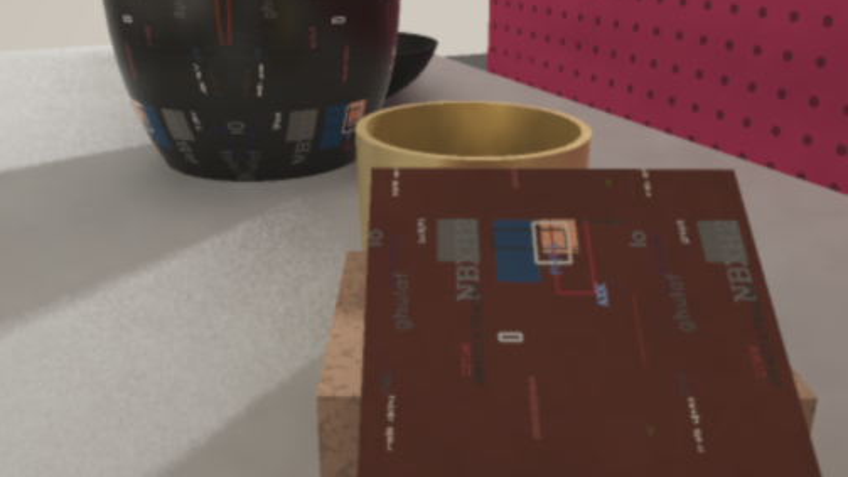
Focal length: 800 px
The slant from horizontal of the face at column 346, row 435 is 90°.
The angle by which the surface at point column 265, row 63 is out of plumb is 7°.
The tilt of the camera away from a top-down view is 68°.
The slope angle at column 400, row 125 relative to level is 90°.
